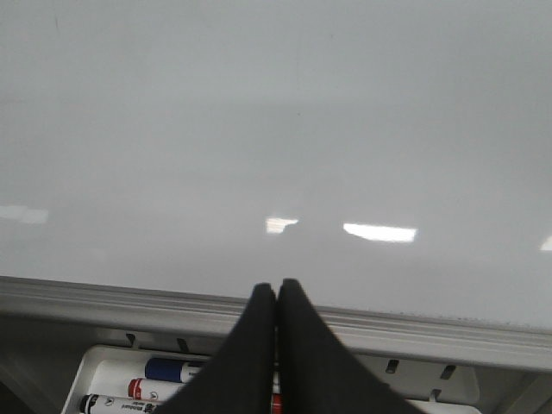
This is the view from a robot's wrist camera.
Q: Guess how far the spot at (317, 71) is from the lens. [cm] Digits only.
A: 21.4
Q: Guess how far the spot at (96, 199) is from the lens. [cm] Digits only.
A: 22.2
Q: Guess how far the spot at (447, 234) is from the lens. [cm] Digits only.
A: 21.0
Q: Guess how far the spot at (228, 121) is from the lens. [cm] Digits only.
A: 21.7
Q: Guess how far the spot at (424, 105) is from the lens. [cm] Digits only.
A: 21.0
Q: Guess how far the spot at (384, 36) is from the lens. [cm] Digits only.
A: 21.1
